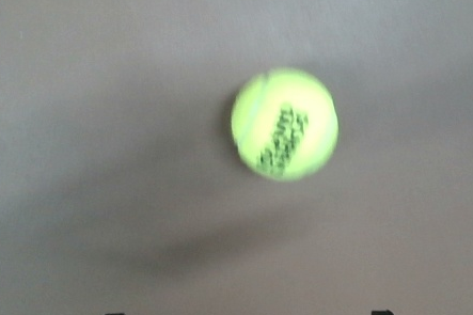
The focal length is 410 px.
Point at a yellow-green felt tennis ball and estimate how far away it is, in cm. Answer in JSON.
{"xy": [285, 122], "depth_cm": 23.6}
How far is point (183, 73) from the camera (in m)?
0.285
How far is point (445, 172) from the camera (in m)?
0.319
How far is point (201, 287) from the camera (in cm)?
32.3
